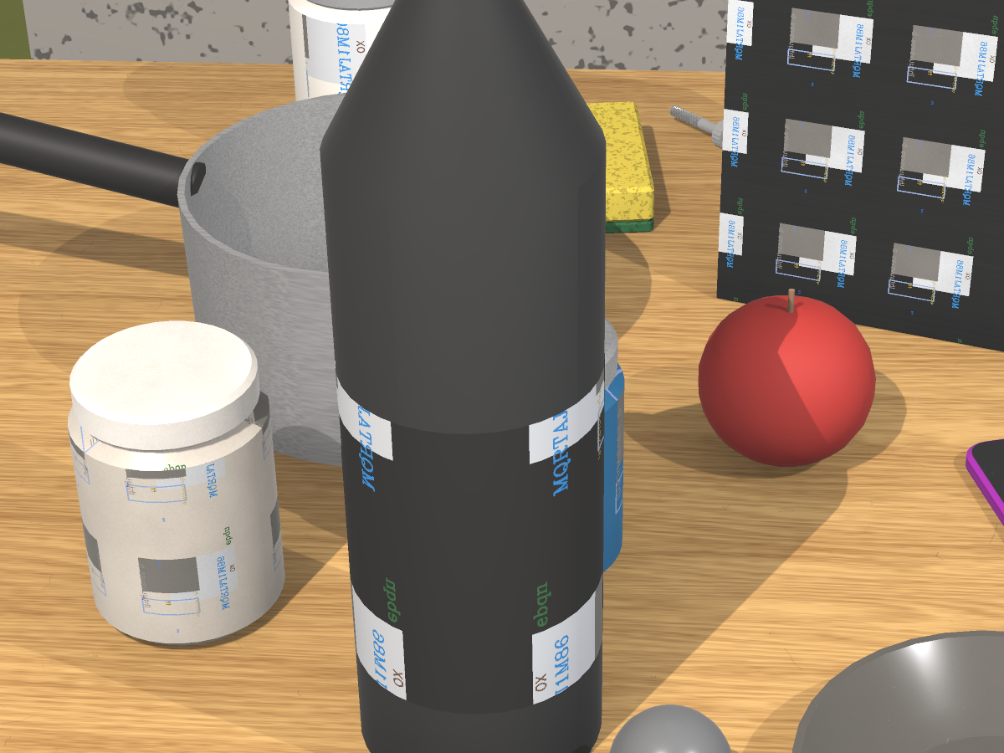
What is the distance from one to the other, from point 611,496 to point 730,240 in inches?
8.56

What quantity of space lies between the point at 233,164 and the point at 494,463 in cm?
35.5

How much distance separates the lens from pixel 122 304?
1057 mm

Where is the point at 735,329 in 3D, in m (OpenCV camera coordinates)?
(0.096, -0.019, 0.911)

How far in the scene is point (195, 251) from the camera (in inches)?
36.64

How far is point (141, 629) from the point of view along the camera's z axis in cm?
83.7

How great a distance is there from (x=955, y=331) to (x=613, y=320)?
15.7 cm

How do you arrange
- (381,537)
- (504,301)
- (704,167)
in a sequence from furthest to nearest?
(704,167)
(381,537)
(504,301)

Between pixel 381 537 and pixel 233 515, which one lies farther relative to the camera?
pixel 233 515

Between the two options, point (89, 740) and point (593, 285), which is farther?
point (89, 740)

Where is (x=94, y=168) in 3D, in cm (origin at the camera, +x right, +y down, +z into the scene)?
(-17.8, -9.1, 97.1)

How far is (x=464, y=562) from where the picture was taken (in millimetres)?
716

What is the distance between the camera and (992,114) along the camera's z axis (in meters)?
0.947

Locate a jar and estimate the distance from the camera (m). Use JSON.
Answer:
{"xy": [176, 482], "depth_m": 0.797}

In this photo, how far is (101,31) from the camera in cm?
149.6

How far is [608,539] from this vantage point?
2.831 ft

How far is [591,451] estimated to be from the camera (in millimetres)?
720

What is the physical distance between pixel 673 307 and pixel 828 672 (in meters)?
0.264
